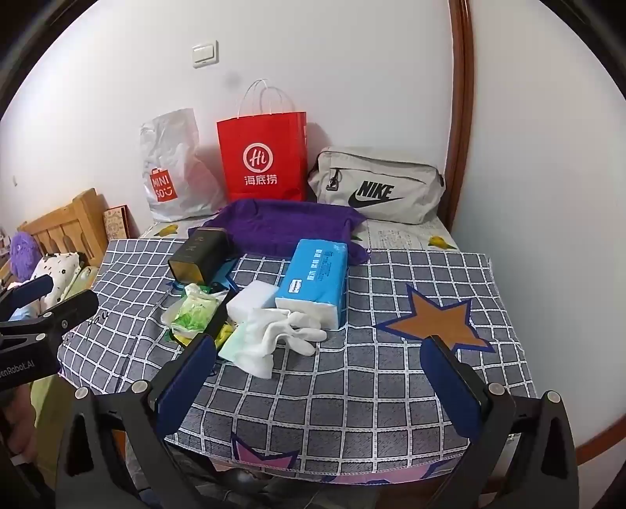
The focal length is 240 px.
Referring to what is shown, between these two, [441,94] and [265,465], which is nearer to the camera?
[265,465]

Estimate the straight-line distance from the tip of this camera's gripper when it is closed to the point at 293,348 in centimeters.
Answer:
19.3

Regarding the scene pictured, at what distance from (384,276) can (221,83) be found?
2.413 feet

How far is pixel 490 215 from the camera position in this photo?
0.54 m

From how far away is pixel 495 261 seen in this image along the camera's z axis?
529mm

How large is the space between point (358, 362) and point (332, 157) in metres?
0.52

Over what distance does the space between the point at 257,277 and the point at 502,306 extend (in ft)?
1.58

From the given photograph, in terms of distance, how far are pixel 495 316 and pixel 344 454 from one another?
342 mm

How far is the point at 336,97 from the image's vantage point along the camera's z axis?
589 millimetres

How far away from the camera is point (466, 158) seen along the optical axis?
62.0cm

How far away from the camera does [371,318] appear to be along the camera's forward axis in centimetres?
36.0

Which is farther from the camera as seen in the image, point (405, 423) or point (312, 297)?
point (312, 297)

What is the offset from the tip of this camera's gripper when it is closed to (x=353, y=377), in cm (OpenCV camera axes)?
(4.2, 9.9, 14.2)

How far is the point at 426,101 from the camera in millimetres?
576

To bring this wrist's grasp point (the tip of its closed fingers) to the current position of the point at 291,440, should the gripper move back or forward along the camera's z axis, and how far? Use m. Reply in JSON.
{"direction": "forward", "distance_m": 0.087}

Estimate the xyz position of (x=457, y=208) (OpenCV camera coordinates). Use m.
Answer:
(0.489, -0.202, 0.729)

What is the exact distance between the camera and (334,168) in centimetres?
60.8

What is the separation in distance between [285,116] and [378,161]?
0.27m

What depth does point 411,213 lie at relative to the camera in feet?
1.97

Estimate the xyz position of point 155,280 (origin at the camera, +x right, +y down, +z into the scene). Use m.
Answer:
(-0.347, 0.030, 0.429)

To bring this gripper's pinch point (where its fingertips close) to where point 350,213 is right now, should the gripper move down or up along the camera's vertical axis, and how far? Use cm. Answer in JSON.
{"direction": "up", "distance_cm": 16.9}

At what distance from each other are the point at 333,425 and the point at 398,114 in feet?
2.60

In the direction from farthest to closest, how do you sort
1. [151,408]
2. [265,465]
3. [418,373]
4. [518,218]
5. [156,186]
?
1. [156,186]
2. [518,218]
3. [418,373]
4. [265,465]
5. [151,408]

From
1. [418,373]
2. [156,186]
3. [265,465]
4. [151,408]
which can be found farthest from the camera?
[156,186]

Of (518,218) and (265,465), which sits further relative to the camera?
(518,218)

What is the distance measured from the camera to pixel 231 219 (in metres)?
0.60

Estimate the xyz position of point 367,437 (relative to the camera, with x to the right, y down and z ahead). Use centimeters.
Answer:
(5.7, 19.8, 22.3)
